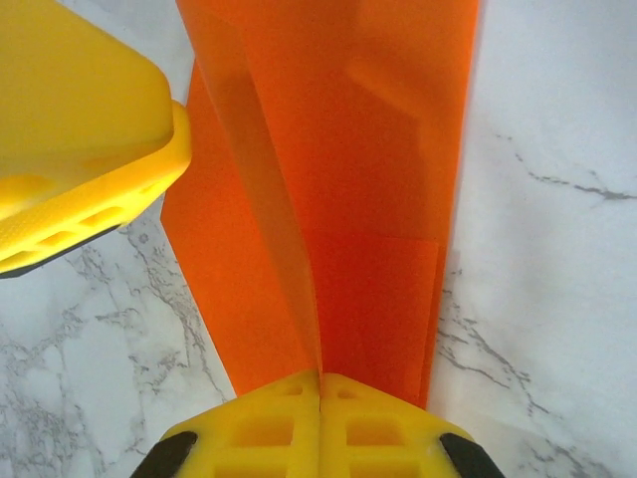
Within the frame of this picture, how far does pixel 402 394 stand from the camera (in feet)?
0.29

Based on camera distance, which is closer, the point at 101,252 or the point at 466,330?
the point at 466,330

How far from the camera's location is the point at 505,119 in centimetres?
8.4

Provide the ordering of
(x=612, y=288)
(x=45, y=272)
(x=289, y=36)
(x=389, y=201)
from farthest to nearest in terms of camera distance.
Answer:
(x=45, y=272) → (x=289, y=36) → (x=389, y=201) → (x=612, y=288)

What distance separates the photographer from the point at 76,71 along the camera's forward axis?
0.198 feet

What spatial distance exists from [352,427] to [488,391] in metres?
0.03

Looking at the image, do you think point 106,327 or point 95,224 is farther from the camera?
point 106,327

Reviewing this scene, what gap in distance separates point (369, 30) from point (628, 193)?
0.07 metres

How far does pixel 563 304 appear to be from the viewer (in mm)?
74

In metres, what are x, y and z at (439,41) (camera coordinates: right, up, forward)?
(0.028, 0.047, 0.091)

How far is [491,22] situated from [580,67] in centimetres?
2.3

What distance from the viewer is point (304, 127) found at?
11.1 cm

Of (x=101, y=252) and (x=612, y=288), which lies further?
(x=101, y=252)

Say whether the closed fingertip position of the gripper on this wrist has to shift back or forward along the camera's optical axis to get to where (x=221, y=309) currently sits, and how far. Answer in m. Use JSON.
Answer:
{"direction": "forward", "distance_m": 0.026}

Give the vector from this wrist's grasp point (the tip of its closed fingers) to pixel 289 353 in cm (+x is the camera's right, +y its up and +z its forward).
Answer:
(-0.8, 0.6, 1.2)

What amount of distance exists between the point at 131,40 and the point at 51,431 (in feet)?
0.57

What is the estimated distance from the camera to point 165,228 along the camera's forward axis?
0.462ft

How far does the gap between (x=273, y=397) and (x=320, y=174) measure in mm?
58

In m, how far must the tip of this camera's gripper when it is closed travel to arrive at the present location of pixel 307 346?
0.01

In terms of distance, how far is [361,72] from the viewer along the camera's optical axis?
0.10 m

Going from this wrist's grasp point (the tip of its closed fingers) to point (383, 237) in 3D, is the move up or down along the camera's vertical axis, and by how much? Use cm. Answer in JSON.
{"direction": "up", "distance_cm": 3.7}

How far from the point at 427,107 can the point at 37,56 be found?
7.5 cm

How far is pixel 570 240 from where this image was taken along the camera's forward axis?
0.245 feet

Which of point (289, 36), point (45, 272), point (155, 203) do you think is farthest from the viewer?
point (45, 272)

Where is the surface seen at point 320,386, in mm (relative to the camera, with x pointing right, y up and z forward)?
(1, -30, 81)

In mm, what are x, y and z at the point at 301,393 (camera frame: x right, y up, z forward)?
(-3, -31, 79)

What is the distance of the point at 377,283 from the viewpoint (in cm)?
9.5
